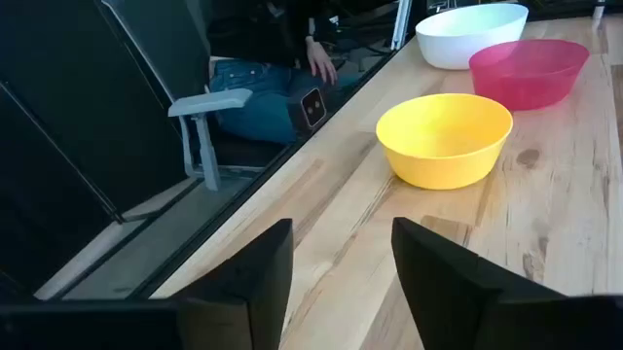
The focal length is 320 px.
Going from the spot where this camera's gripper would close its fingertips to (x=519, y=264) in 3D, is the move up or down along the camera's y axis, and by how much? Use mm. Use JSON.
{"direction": "down", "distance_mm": 44}

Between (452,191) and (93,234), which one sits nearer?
(452,191)

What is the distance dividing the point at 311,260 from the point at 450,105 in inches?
8.58

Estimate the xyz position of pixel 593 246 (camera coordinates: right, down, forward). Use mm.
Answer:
(192, 49, 218)

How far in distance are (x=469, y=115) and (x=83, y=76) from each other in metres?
1.575

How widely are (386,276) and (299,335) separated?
0.255 ft

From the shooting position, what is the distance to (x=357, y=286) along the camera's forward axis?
0.242 meters

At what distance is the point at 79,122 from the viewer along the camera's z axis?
1351 mm

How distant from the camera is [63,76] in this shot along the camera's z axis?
1.283 meters

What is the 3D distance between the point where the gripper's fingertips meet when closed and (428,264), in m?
0.035

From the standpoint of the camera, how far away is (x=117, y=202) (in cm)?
152.9

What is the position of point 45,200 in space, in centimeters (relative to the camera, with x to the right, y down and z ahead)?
(-114.4, 10.0, 131.3)

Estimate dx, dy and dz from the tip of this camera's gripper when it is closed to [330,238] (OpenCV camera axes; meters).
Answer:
(0.001, 0.037, 0.177)

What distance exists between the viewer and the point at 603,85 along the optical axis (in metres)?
0.366

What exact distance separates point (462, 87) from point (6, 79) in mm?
1560

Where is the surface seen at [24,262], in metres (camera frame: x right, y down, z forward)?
(-1.213, 0.357, 1.296)

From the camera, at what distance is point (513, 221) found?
0.823 feet

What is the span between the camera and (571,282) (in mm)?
203

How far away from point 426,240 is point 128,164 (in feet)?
5.691

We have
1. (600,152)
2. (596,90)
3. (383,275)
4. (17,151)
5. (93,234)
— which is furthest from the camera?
(93,234)

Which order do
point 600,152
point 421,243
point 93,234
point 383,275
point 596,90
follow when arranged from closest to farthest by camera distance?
point 421,243 < point 383,275 < point 600,152 < point 596,90 < point 93,234

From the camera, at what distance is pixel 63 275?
1380 mm

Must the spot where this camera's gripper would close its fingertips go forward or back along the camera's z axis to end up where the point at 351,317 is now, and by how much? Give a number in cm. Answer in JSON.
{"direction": "forward", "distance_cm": 11.4}

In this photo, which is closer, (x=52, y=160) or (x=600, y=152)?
(x=600, y=152)

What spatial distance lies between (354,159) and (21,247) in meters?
1.581

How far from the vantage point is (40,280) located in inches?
52.92

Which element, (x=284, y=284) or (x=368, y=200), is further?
(x=368, y=200)
